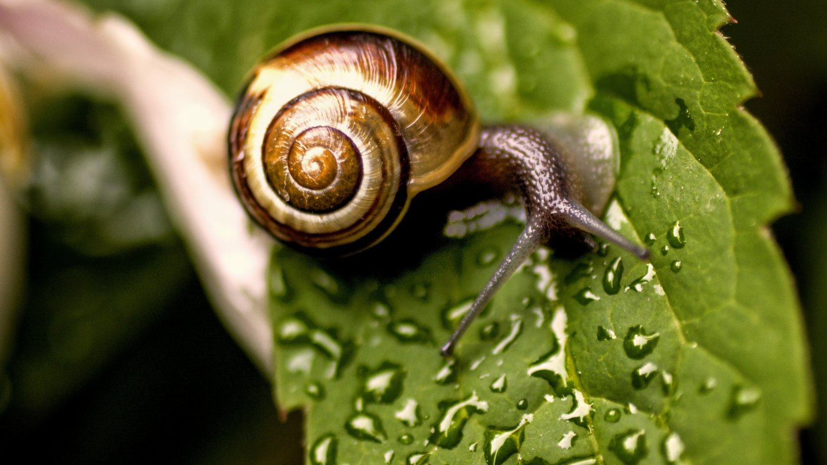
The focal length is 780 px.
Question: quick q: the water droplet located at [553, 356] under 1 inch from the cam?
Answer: No

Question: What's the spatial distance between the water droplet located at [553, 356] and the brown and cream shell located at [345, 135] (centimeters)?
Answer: I get 2.4 centimeters.

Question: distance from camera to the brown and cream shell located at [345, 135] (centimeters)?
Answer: 6.3 centimeters, roughly.

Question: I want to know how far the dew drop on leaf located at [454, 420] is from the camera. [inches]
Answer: Around 2.3 inches.

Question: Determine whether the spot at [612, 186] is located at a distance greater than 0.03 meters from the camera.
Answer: Yes

